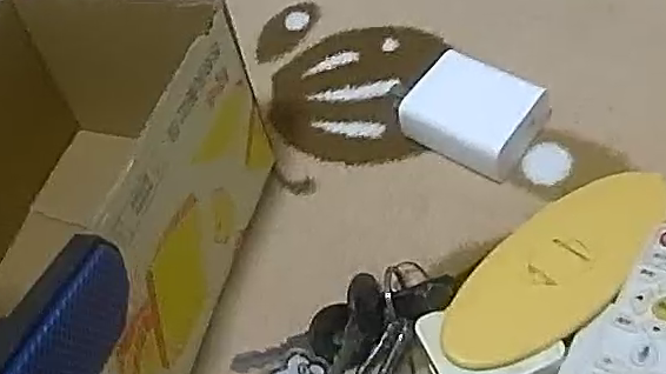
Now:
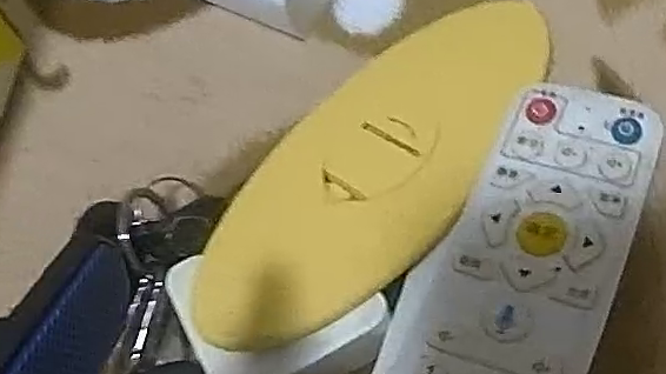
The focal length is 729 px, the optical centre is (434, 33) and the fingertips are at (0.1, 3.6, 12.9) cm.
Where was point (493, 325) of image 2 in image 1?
[636, 356]
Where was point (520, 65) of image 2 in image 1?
[651, 212]
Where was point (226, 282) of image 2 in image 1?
[465, 327]
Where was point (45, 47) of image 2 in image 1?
[291, 161]
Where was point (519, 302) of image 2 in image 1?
[651, 345]
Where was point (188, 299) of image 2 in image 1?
[437, 337]
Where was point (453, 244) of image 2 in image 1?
[612, 311]
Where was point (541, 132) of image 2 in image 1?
out of view
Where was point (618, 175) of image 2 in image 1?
out of view
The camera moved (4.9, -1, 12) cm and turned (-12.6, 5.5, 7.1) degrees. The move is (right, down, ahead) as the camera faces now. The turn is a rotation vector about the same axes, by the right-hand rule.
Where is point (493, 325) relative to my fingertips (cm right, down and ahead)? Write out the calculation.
Match in image 1: (636, 356)
Lens distortion: too large to triangulate
Depth ≈ 15.3 cm
Right of the camera ≈ 1.3 cm
Down from the camera ≈ 6.5 cm
From the fingertips = (right, down, depth) - fingertips = (1.3, 6.5, 15.3) - (0.1, 3.6, 12.9) = (1.2, 2.9, 2.4) cm
Is that point where the fingertips would close? no
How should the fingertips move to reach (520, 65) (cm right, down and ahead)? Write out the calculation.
Match in image 1: (651, 212)
Lens distortion: too large to triangulate
Depth ≈ 22.3 cm
Right of the camera = (x - centre x) · depth / focal length = (520 - 434) · 22.3 / 729 = 2.6 cm
Down from the camera = (y - centre y) · depth / focal length = (65 - 33) · 22.3 / 729 = 1.0 cm
From the fingertips = (right, down, depth) - fingertips = (2.6, 1.0, 22.3) - (0.1, 3.6, 12.9) = (2.5, -2.6, 9.4) cm
Is that point where the fingertips would close? no
